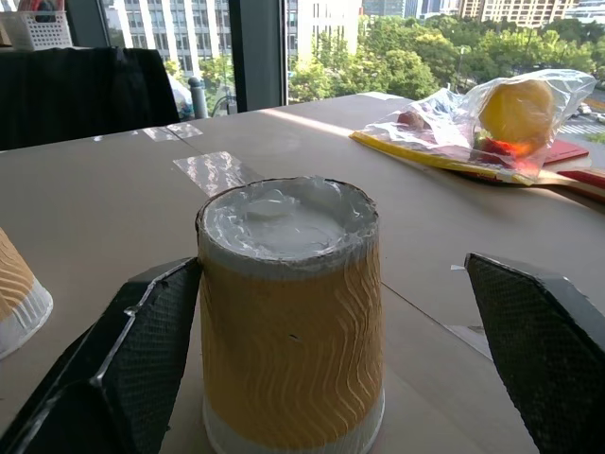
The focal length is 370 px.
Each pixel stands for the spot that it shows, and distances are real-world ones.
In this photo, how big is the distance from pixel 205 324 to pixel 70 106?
1.006 meters

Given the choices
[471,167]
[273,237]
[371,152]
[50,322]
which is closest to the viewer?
[273,237]

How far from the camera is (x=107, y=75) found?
0.904 m

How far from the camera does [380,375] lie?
0.124 m

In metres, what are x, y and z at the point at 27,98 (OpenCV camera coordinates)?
(-0.634, -0.314, 0.862)

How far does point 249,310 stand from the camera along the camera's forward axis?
3.67 inches

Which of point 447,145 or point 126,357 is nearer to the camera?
point 126,357

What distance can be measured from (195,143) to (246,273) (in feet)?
1.351

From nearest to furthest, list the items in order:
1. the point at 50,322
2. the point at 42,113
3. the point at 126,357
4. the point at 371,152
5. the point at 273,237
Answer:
the point at 126,357, the point at 273,237, the point at 50,322, the point at 371,152, the point at 42,113

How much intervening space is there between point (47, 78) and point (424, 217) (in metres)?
0.960

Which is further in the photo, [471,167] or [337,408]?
[471,167]

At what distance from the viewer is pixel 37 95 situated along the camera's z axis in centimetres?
86.7

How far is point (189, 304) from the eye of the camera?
9.3 centimetres

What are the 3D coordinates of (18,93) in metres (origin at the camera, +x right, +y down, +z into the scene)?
(-0.649, -0.324, 0.852)

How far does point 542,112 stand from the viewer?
331 mm

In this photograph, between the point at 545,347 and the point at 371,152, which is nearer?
the point at 545,347

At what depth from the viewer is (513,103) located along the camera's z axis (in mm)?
346

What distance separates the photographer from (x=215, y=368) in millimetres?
110

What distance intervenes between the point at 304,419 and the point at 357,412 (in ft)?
0.062

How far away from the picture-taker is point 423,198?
0.312 m

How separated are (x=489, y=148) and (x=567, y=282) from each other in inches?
12.56

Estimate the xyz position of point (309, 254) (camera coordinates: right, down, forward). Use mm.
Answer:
(3, 5, 90)

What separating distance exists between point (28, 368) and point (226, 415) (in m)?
0.113
